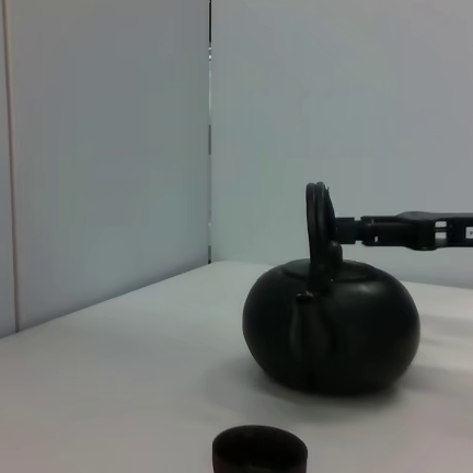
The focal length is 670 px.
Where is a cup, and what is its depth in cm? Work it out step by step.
Position in the image: (246, 448)
Edges: (212, 449), (307, 449)
Size in the image = 307 − 212 = 95 px
Real size ≈ 5.1 cm
Distance from the camera = focal length × real size ÷ size in the image = 670 × 5.1 ÷ 95 = 36.0 cm
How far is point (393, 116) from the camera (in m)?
0.838
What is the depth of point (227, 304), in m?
0.751
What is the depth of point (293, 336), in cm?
45.8
